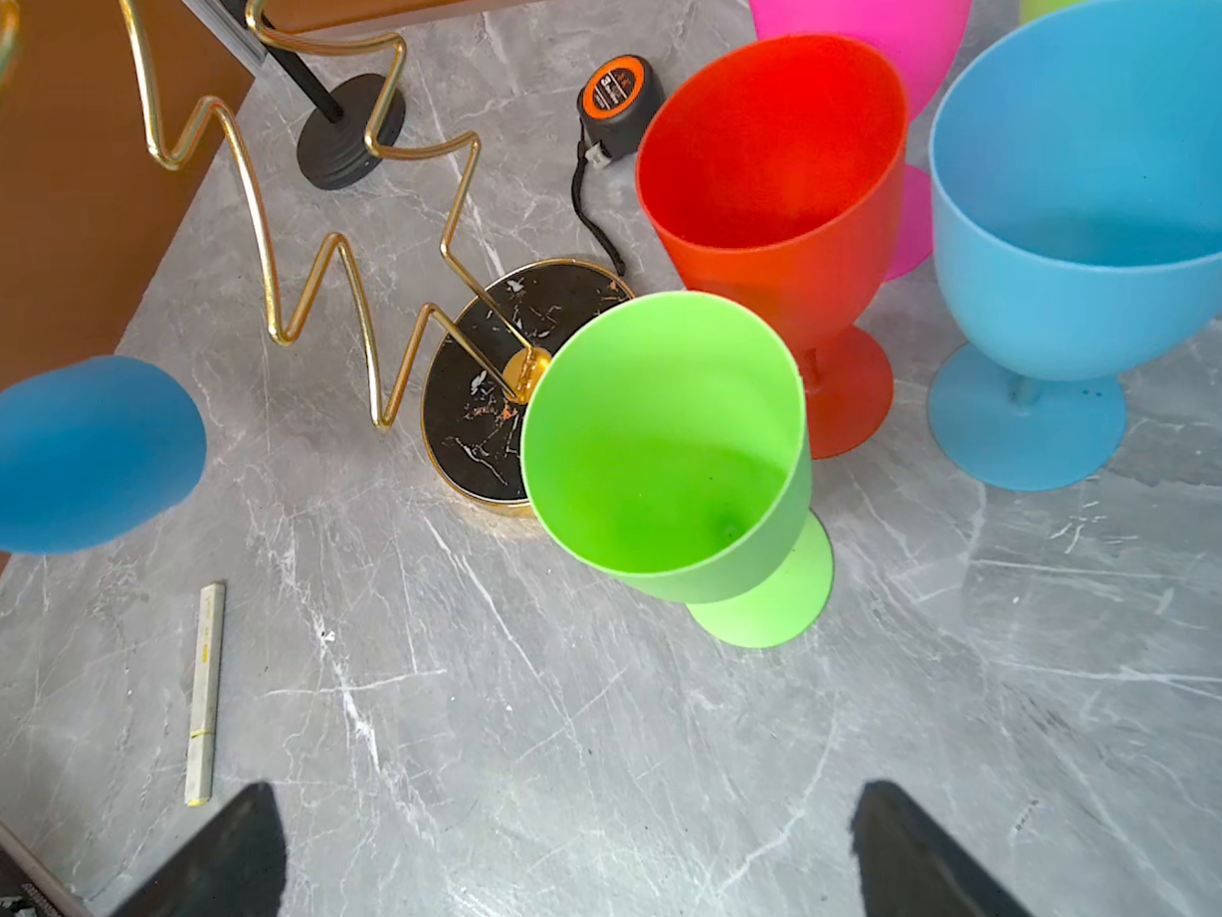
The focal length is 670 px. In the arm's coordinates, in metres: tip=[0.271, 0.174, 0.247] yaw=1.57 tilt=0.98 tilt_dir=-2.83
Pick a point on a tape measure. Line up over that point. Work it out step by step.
Tape measure: pixel (621, 97)
Where the gripper would land: (801, 798)
Offset right in the image ≈ -0.054 m
Offset up in the image ≈ 0.381 m
Image right, in the arm's axes = (cos(yaw), sin(yaw)) = (cos(1.57), sin(1.57)) = (0.001, 1.000)
Image up, in the arm's axes = (-sin(yaw), cos(yaw)) = (-1.000, 0.001)
Move = offset right × image right + offset up × image up = -0.054 × (0.001, 1.000) + 0.381 × (-1.000, 0.001) = (-0.381, -0.054) m
Goal = tip + move = (0.271, 0.174) + (-0.381, -0.054) = (-0.110, 0.120) m
Length of the move = √((-0.381)² + (-0.054)²) = 0.385 m
Lined up before moving (within 0.02 m)? 0.385 ≥ 0.02, so no
